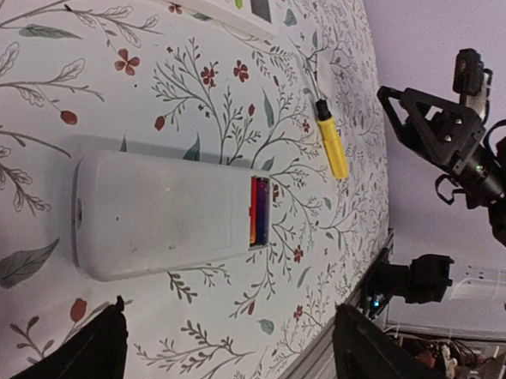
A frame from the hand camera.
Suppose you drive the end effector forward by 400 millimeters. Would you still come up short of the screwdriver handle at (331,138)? no
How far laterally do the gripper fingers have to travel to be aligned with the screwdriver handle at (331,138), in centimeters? right 10.8
